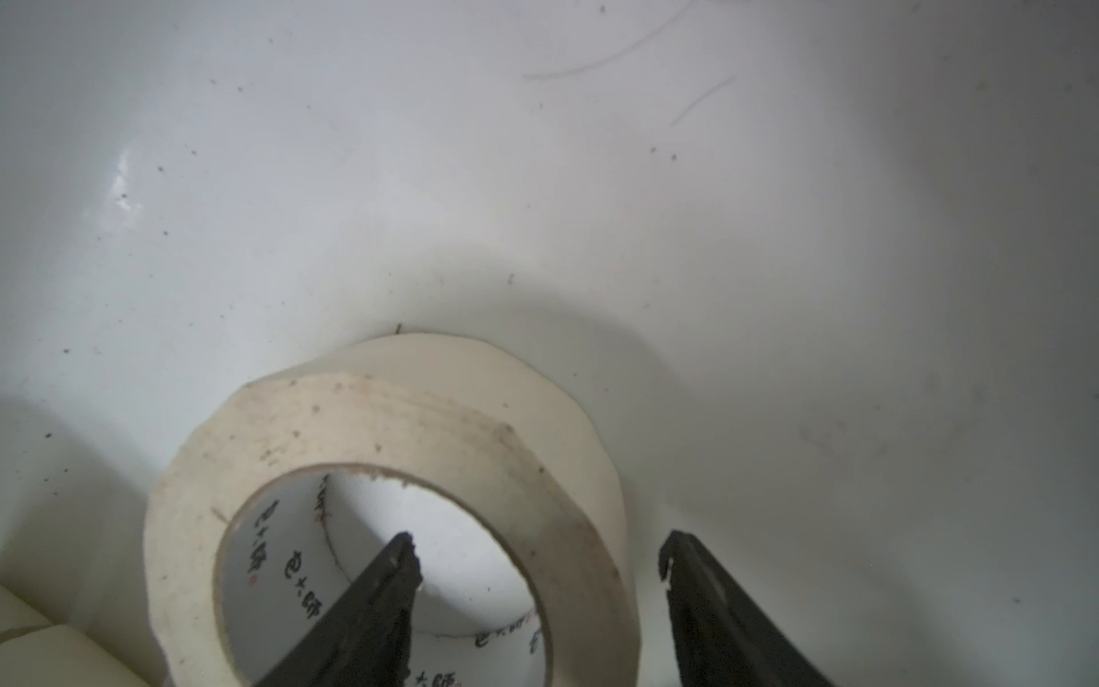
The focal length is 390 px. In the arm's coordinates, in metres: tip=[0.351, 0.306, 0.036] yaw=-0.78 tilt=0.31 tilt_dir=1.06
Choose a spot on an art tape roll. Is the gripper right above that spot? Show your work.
Art tape roll: at (329, 466)
Where the gripper would land: (546, 560)
Error right in the picture ~ -0.042 m
Error up in the picture ~ 0.029 m
Picture right, in the arm's axes = (cos(yaw), sin(yaw)) = (cos(-0.78), sin(-0.78)) = (0.711, -0.703)
Picture up, in the arm's axes = (-sin(yaw), cos(yaw)) = (0.703, 0.711)
Move = error right * picture right + error up * picture up = -0.042 * (0.711, -0.703) + 0.029 * (0.703, 0.711) = (-0.009, 0.050) m
New position = tip + move = (0.351, 0.306) + (-0.009, 0.050) = (0.342, 0.356) m
Length of the move = sqrt((-0.009)**2 + 0.050**2) = 0.051 m
Lined up (within 0.02 m)? 0.051 >= 0.02, so no
